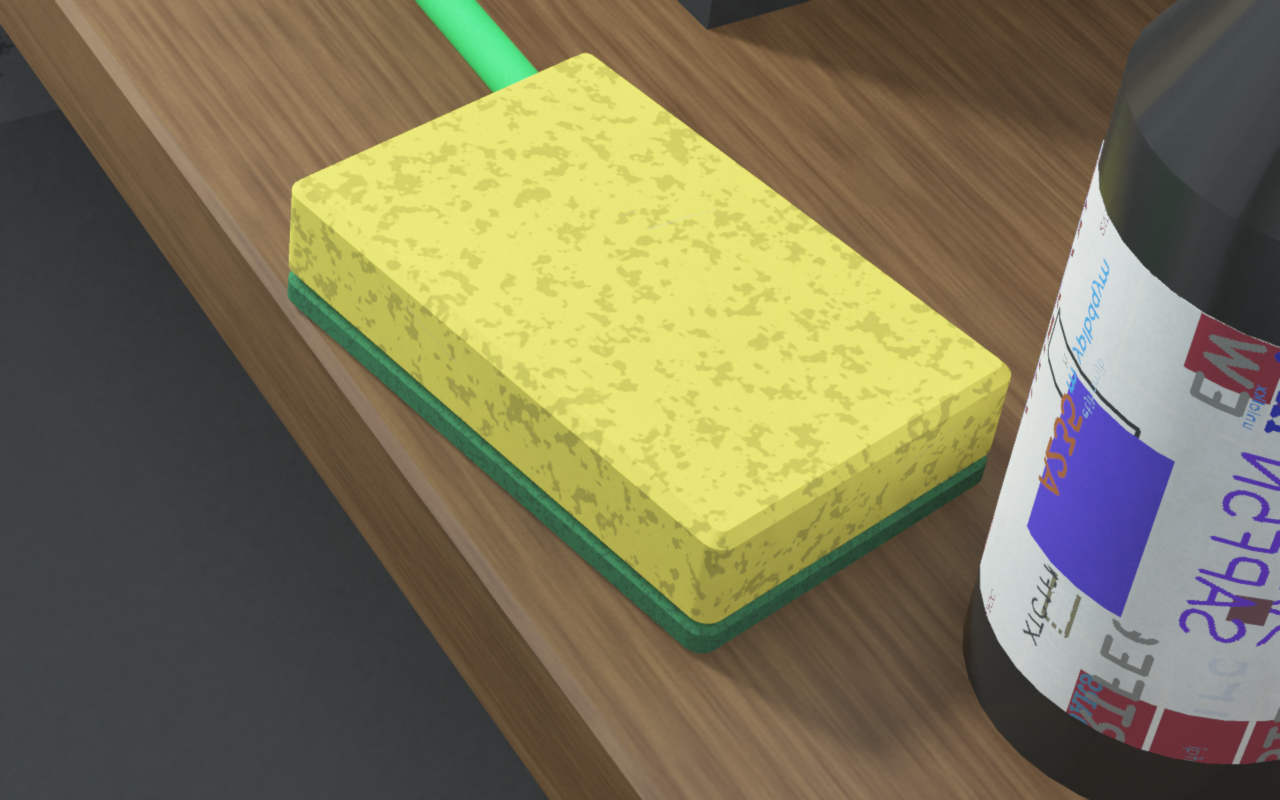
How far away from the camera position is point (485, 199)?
1.577ft

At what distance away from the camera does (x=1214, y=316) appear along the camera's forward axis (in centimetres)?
37.0

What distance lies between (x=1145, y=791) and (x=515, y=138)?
15.9cm

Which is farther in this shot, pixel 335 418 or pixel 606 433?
pixel 335 418

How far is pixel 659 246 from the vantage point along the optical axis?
477 millimetres

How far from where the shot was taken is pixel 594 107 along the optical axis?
50.3 centimetres

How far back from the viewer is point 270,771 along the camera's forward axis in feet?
4.751

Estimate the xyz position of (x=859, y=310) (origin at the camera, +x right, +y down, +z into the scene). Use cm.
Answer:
(3.7, -1.5, 47.1)

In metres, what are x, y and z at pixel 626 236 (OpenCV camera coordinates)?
(-0.002, -0.028, 0.478)

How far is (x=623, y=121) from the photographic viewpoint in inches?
19.73

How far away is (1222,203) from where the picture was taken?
361 mm

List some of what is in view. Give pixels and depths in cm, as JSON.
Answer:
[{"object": "sponge", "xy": [644, 345], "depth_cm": 45.8}]

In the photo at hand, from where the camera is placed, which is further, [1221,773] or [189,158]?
[189,158]

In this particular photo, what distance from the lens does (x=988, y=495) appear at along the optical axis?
0.481m

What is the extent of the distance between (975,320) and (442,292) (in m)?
0.108

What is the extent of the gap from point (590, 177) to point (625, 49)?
0.081m

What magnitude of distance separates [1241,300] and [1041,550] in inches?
2.55

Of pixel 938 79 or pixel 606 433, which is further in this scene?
pixel 938 79
